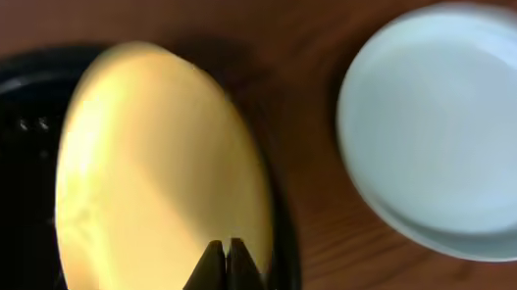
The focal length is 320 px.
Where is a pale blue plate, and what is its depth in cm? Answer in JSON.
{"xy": [445, 122], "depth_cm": 24.9}
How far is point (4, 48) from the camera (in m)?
0.289
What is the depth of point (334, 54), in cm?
26.9
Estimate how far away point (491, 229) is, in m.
0.230
